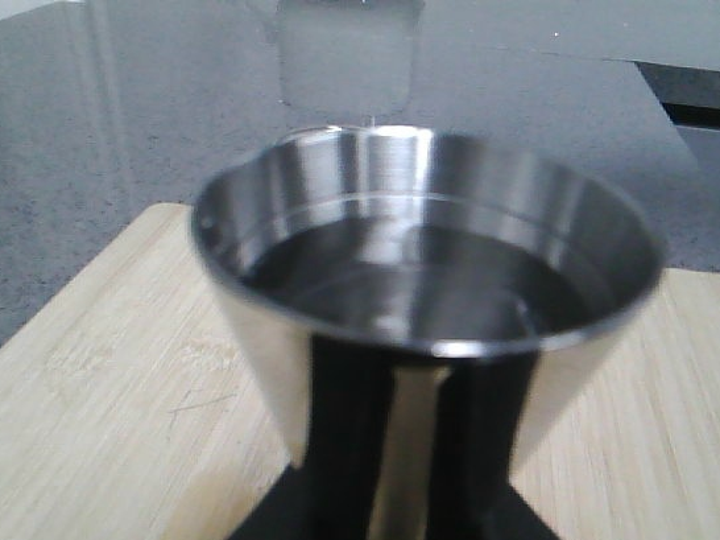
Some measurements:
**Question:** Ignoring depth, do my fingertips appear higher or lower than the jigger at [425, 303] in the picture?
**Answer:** lower

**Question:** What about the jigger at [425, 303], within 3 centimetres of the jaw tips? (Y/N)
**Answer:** N

